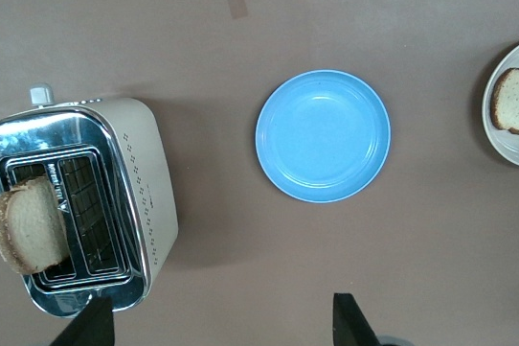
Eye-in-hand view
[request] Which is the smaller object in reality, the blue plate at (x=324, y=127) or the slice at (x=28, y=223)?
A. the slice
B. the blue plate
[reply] A
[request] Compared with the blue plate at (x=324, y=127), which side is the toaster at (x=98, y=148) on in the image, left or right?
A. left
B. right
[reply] A
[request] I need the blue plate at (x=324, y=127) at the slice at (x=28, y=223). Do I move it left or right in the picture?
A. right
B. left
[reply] B
